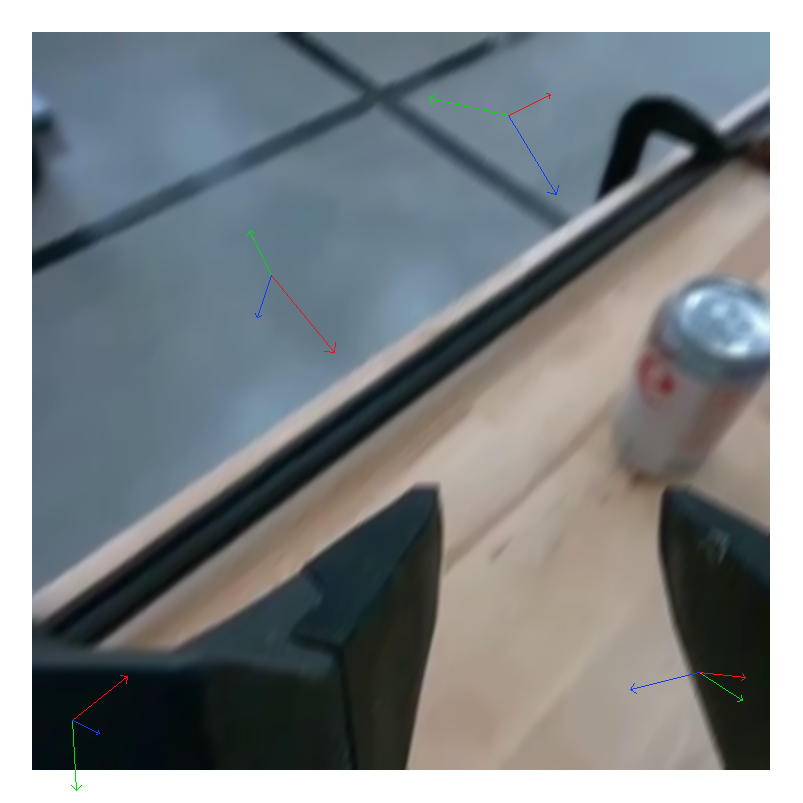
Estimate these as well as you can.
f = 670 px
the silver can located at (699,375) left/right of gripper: right
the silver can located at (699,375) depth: 329 millimeters
